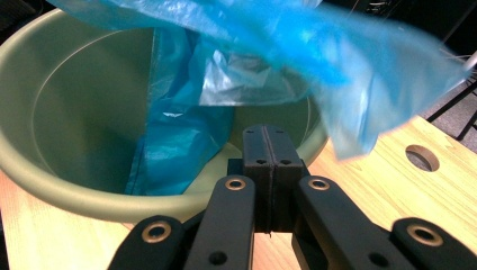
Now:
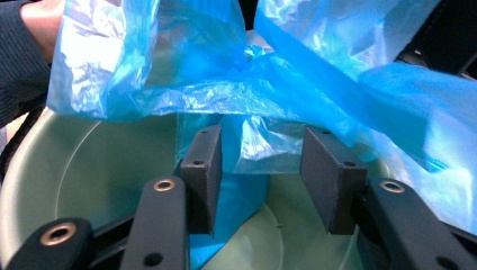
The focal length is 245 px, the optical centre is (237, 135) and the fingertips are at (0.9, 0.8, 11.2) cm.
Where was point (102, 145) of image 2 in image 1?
[81, 71]
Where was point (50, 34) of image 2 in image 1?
out of view
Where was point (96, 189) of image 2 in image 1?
[70, 122]
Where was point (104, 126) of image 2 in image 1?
[85, 49]
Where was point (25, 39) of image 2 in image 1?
out of view
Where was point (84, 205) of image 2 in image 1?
[60, 138]
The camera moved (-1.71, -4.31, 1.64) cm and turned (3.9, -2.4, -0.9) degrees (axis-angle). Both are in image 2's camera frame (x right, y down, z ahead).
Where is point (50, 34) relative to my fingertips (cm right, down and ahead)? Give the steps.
Match in image 1: out of view, so can't triangulate
Depth by eye ≈ 22.2 cm
Right of the camera ≈ -17.2 cm
Down from the camera ≈ -9.3 cm
Offset = (right, down, depth) - fingertips = (-17.2, -9.3, 22.2) - (0.9, 0.8, 11.2) = (-18.1, -10.1, 11.0) cm
Would closing now pinch that exact spot? no
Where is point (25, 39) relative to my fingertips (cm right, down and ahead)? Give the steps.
Match in image 1: out of view, so can't triangulate
Depth by eye ≈ 22.2 cm
Right of the camera ≈ -19.4 cm
Down from the camera ≈ -8.8 cm
Offset = (right, down, depth) - fingertips = (-19.4, -8.8, 22.2) - (0.9, 0.8, 11.2) = (-20.3, -9.6, 11.0) cm
Would closing now pinch that exact spot? no
